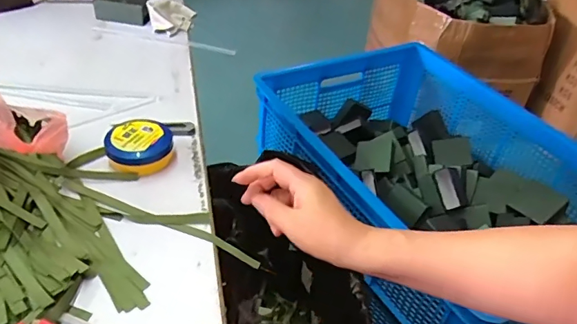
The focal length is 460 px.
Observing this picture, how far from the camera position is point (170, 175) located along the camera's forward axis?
1.679 ft

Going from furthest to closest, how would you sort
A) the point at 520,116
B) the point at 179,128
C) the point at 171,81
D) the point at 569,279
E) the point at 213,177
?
the point at 520,116 > the point at 213,177 > the point at 171,81 > the point at 179,128 > the point at 569,279

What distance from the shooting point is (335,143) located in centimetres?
119.0

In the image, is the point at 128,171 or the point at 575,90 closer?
the point at 128,171

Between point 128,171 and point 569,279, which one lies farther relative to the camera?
point 128,171

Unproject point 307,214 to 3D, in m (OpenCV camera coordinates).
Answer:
(0.018, 0.049, 0.423)

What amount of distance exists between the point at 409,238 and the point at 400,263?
0.03 m

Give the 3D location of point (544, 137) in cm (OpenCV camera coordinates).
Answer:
(59.3, -5.7, 105.3)

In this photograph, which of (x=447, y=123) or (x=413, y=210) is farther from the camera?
(x=447, y=123)

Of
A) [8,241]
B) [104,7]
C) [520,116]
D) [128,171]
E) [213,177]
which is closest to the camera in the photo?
[8,241]

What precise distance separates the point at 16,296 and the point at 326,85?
3.343 ft

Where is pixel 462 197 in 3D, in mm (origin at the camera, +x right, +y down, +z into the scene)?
(392, 80, 1025)

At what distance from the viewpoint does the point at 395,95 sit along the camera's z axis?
4.724ft

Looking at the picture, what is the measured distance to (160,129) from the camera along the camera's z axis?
1.710 feet

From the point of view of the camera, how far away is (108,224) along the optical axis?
44.8cm

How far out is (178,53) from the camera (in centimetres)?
73.1

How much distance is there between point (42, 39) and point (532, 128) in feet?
3.40

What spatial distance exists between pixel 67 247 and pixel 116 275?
5.6 cm

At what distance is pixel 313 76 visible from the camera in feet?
4.07

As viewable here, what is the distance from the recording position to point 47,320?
1.162ft

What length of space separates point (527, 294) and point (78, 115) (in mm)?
544

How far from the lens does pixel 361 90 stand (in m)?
1.33

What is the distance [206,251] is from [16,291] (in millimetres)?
158
